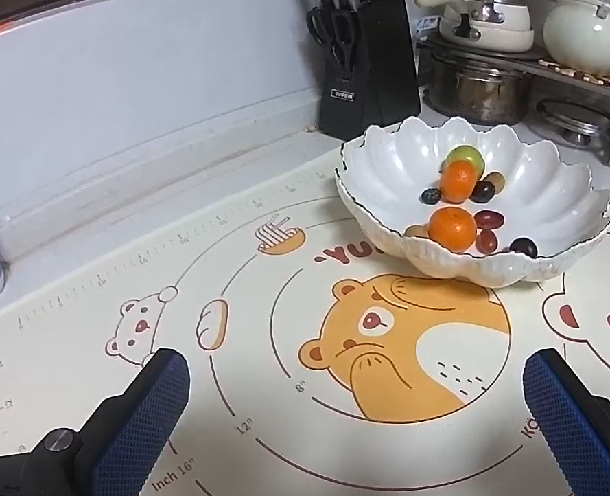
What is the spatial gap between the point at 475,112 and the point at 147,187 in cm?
54.5

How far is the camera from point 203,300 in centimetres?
36.5

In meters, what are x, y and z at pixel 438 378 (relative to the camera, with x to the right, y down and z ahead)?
(0.095, 0.096, 0.285)

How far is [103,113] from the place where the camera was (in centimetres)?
44.7

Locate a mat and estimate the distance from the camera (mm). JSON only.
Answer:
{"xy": [250, 461], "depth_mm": 244}

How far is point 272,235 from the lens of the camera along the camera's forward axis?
436 millimetres

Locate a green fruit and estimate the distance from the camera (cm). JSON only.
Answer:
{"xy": [466, 154], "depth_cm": 45.8}

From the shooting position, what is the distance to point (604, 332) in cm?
29.5

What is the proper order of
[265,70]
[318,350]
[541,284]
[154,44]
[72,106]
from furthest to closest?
[265,70] → [154,44] → [72,106] → [541,284] → [318,350]

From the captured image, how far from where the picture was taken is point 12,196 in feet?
1.332

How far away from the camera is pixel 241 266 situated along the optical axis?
15.77 inches

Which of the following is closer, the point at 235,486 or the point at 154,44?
the point at 235,486

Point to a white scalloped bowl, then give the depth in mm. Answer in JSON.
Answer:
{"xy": [395, 172], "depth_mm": 482}

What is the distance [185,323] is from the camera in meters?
0.344

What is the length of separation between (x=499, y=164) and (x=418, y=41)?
1.094ft

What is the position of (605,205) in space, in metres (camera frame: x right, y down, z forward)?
(0.293, -0.041, 0.337)

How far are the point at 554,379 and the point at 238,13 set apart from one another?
563 millimetres

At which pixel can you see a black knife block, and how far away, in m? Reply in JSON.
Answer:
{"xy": [371, 63], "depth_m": 0.541}

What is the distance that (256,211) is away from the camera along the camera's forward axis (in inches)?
18.72

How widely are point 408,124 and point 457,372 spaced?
323 millimetres

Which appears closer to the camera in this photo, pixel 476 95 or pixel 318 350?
pixel 318 350
